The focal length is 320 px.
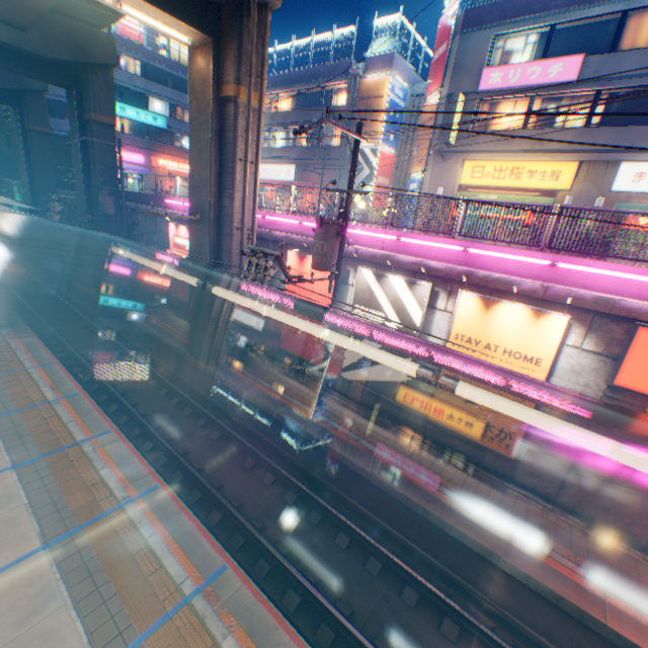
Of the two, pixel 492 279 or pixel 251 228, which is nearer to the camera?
pixel 492 279

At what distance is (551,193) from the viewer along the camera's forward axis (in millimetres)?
17109

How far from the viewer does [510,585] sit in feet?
25.8

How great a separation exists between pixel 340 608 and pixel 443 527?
10.9 feet

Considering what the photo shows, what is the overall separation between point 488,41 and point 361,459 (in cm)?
2214

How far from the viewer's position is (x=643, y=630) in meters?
6.75

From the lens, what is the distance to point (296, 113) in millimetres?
29312

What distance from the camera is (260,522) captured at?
9.16 metres

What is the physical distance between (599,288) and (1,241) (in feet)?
38.0

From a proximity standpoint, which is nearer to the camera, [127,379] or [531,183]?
[127,379]

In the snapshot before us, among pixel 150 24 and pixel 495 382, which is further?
pixel 150 24

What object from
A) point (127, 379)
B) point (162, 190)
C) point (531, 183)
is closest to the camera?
point (127, 379)

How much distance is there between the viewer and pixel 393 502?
9.68 metres

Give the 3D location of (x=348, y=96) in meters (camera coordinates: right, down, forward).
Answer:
(1.95, -17.87, 25.47)

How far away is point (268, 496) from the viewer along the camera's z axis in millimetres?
10141

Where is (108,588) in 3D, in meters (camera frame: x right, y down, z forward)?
(-4.13, 5.08, 6.21)

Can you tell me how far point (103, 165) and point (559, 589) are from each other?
28289 millimetres

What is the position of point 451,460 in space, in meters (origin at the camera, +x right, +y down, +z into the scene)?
(4.31, 4.62, 10.99)

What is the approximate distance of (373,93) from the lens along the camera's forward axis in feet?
80.0

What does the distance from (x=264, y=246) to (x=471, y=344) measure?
10027mm

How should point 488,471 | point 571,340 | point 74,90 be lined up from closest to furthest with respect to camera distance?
1. point 571,340
2. point 488,471
3. point 74,90

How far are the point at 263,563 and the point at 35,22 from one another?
24062 mm

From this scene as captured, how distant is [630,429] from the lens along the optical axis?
1397mm
